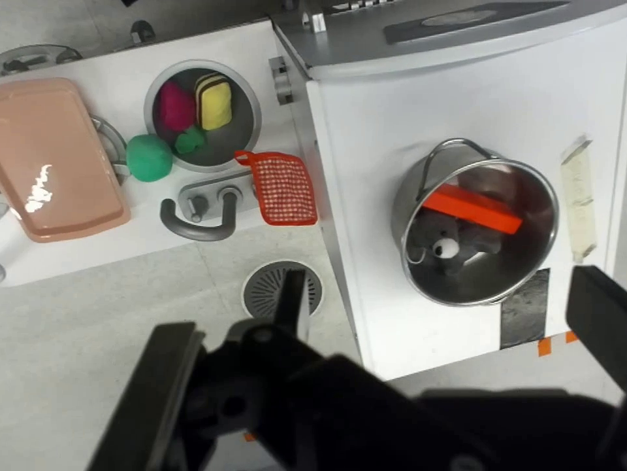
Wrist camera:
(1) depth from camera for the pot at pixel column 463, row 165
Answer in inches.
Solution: About 12.8 in from the camera.
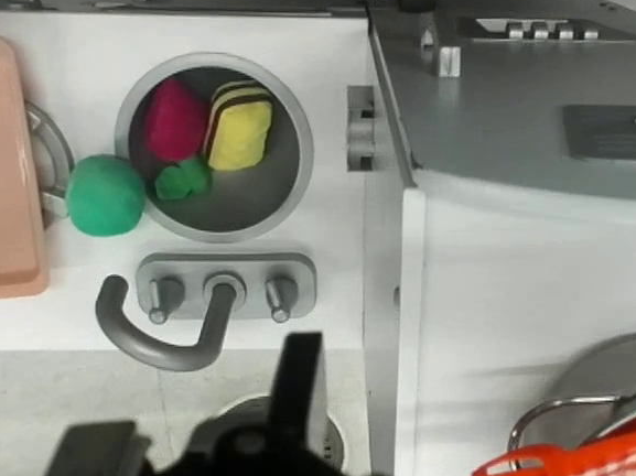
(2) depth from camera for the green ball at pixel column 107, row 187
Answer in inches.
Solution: About 25.4 in from the camera.
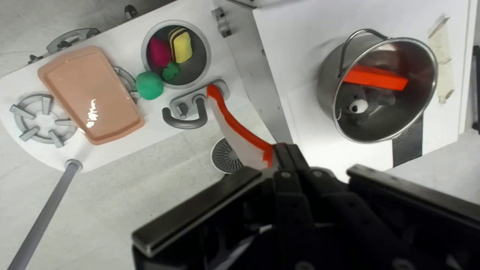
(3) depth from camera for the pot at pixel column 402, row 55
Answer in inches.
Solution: About 12.5 in from the camera.
